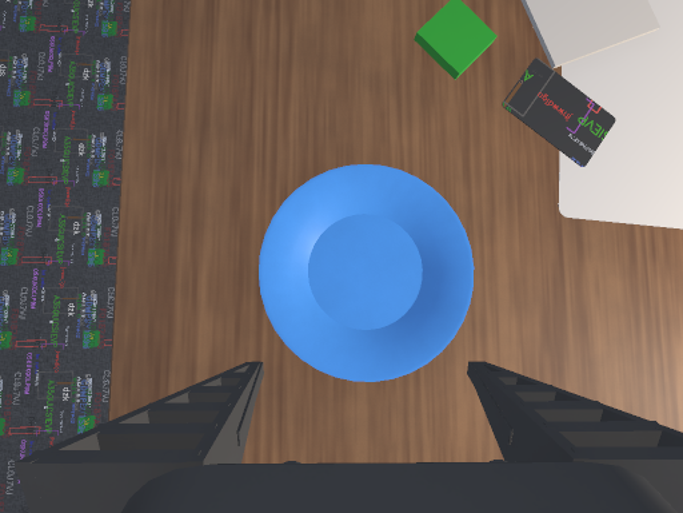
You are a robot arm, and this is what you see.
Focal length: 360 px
Operator: How long would a straight line from the card at (x=559, y=112) to the plate at (x=366, y=273) be (centimetres)?
Robot: 21.0
Operator: What is the depth value of the tile at (x=455, y=38) (centimetres)?
Robot: 28.6
Operator: distance camera the card at (x=559, y=112)
[centimetres]
Robot: 29.7
Operator: Please tell me the depth of the plate at (x=366, y=273) as seen from the camera. [centimetres]
Robot: 26.8
Operator: how far the tile at (x=455, y=38) from the spot at (x=131, y=48)
[centimetres]
Robot: 25.1
Operator: Tell me the distance from the viewpoint to the spot at (x=626, y=393). [centimetres]
Robot: 28.2
Operator: Judging from the image, how far is the spot at (x=626, y=393) from the spot at (x=268, y=191) (centimetres)?
Robot: 31.9
Operator: Tell me if the spot at (x=466, y=206) is beyond 44 cm from the camera. Answer yes or no.
Robot: No
